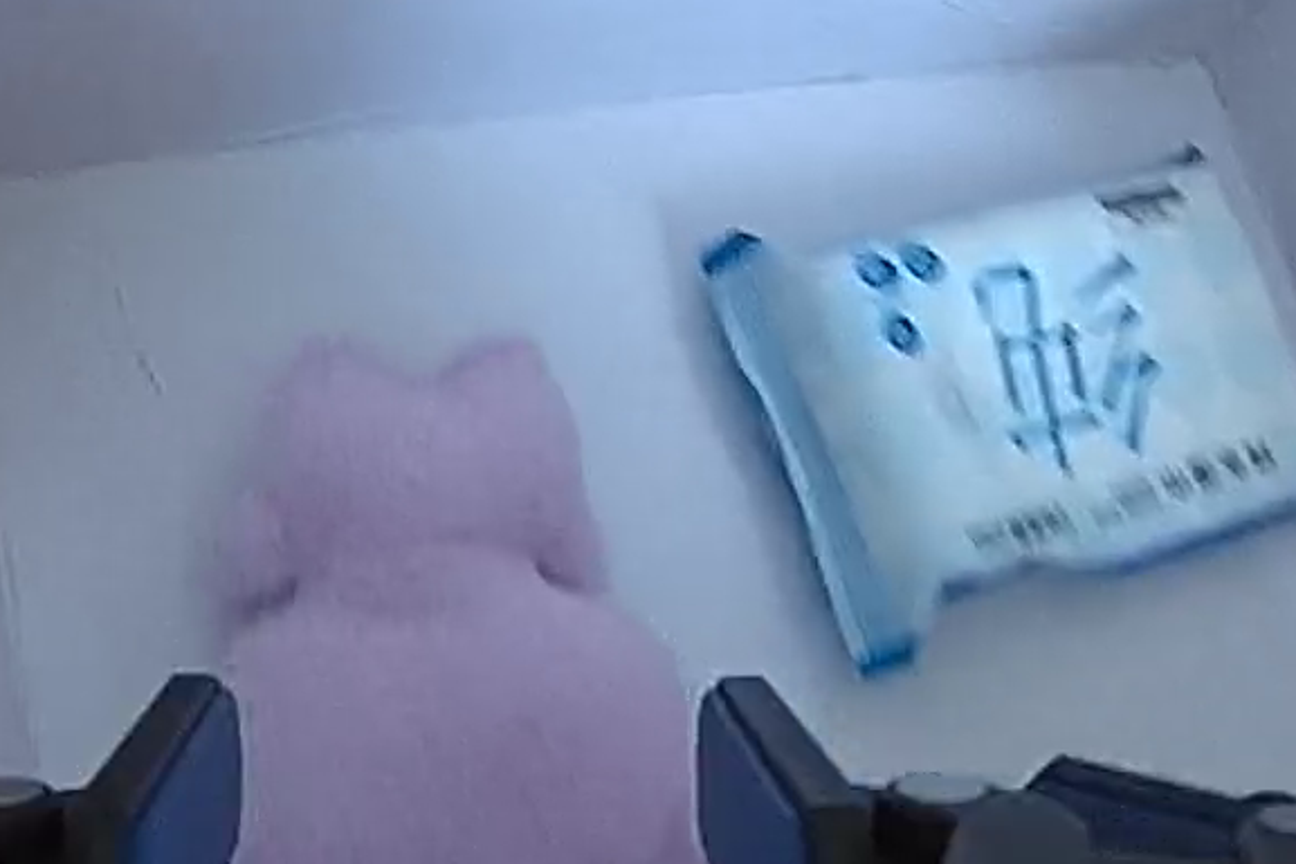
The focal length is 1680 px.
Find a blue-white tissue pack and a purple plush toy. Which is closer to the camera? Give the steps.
Blue-white tissue pack: at (1056, 384), depth: about 30.1 cm
Purple plush toy: at (457, 728), depth: about 24.7 cm
Comparison: 24.7 < 30.1
Closer to the camera: purple plush toy
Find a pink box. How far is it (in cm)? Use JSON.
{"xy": [207, 70], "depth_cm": 28.6}
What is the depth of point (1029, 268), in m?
0.305
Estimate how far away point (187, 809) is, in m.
0.122
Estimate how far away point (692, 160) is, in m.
0.328
